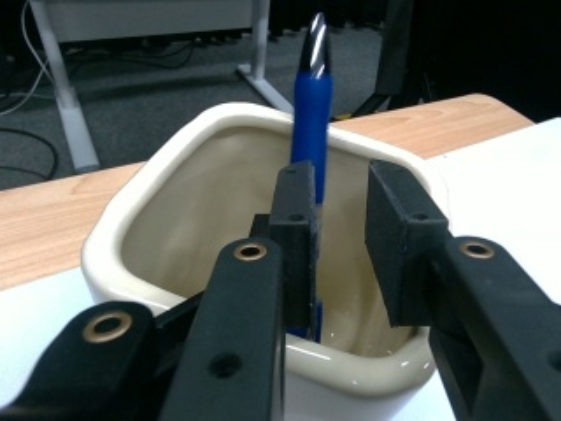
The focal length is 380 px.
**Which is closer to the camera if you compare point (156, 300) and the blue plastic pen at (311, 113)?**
point (156, 300)

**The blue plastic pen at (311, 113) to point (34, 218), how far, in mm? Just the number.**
226

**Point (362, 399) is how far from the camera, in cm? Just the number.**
7.0

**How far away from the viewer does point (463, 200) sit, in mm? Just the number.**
280

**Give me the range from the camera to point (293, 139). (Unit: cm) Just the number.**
10.5

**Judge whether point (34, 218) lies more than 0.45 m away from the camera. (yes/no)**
no

